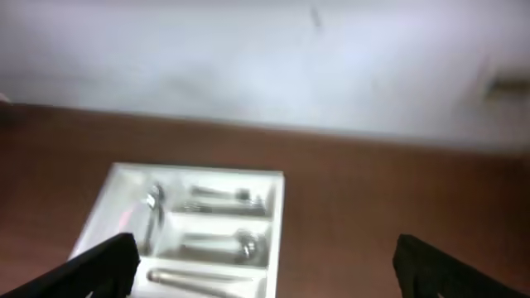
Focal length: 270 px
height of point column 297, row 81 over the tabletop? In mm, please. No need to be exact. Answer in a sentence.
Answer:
It's 182 mm up.
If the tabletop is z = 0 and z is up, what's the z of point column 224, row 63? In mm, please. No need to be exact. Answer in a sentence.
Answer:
Its height is 220 mm.
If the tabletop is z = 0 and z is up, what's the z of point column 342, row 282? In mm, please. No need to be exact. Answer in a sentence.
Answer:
Its height is 0 mm.
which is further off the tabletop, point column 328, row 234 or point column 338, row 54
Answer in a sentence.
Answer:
Point column 338, row 54 is higher.
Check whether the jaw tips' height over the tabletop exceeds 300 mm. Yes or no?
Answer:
yes
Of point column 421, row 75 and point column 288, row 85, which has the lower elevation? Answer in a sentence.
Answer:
Point column 288, row 85 is lower.
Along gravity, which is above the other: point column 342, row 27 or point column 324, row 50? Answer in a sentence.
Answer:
It's point column 342, row 27.
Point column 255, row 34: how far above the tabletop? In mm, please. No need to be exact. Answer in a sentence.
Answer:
It's 302 mm up.
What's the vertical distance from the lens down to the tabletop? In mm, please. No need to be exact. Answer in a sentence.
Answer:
The camera is at 615 mm.
